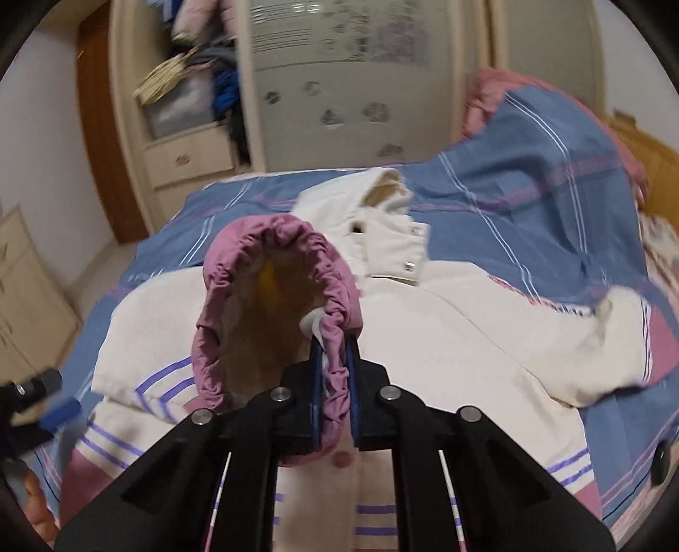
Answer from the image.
The depth of the point at (148,97) is 67 cm.
A straight line from the point at (275,89) to the jacket at (446,339) would be 94 cm long.
The estimated depth of the pink pillow at (487,98) from the camera is 58 cm.
From the lens, the point at (275,89) is about 74 cm away.
The distance from the point at (544,345) to the pink pillow at (487,98) is 78 cm.
